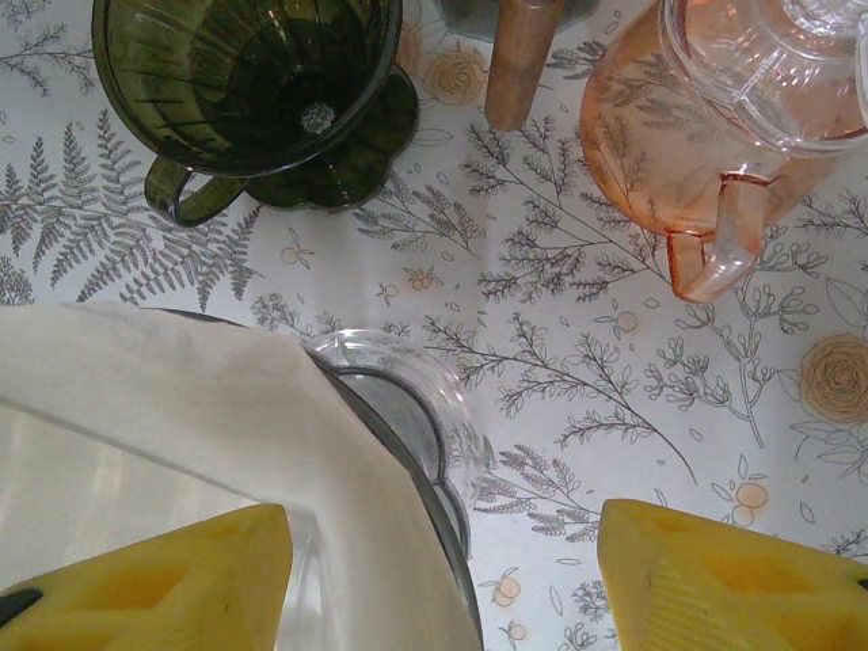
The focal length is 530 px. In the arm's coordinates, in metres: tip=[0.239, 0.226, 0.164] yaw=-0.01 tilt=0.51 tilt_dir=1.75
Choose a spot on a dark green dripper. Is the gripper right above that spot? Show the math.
Dark green dripper: pixel (246, 82)
Spot straight below the gripper: (473, 423)
Error right in the image ≈ -0.095 m
Error up in the image ≈ 0.151 m
Image right, in the arm's axes = (cos(yaw), sin(yaw)) = (cos(-0.01), sin(-0.01)) = (1.000, -0.010)
Image up, in the arm's axes = (-sin(yaw), cos(yaw)) = (0.010, 1.000)
Move = error right × image right + error up × image up = -0.095 × (1.000, -0.010) + 0.151 × (0.010, 1.000) = (-0.093, 0.152) m
Target = tip + move = (0.239, 0.226) + (-0.093, 0.152) = (0.146, 0.378) m
Distance to move = √((-0.093)² + 0.152²) = 0.178 m
Lined up (within 0.02 m)? 0.178 ≥ 0.02, so no
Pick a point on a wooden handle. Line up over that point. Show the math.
Wooden handle: pixel (522, 61)
Spot straight below the gripper: (473, 423)
Error right in the image ≈ 0.022 m
Error up in the image ≈ 0.131 m
Image right, in the arm's axes = (cos(yaw), sin(yaw)) = (cos(-0.01), sin(-0.01)) = (1.000, -0.010)
Image up, in the arm's axes = (-sin(yaw), cos(yaw)) = (0.010, 1.000)
Move = error right × image right + error up × image up = 0.022 × (1.000, -0.010) + 0.131 × (0.010, 1.000) = (0.023, 0.131) m
Target = tip + move = (0.239, 0.226) + (0.023, 0.131) = (0.262, 0.357) m
Distance to move = √(0.023² + 0.131²) = 0.133 m
Lined up to begin with (within 0.02 m)? 0.133 ≥ 0.02, so no
